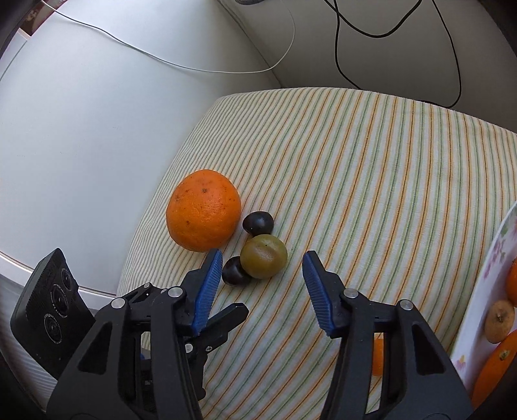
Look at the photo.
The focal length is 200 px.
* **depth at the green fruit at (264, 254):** 13.2 cm
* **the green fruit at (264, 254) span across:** 3.3 cm
